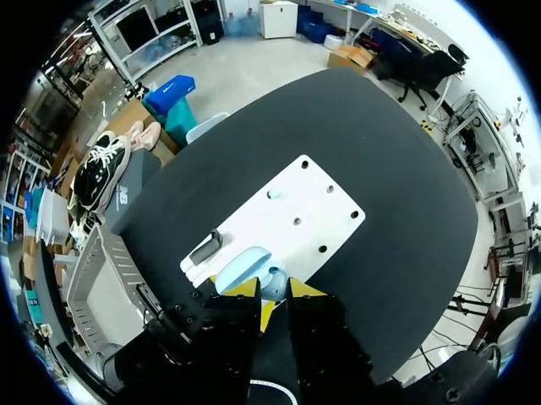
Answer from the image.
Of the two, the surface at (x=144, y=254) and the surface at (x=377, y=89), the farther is the surface at (x=377, y=89).
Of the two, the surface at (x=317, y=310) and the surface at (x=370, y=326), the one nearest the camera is the surface at (x=317, y=310).
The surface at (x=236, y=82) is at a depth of 136.4 centimetres.
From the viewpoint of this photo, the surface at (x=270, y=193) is 28.7 centimetres away.
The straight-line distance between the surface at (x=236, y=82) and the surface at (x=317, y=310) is 187.5 centimetres.
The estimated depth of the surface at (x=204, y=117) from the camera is 126.6 centimetres.
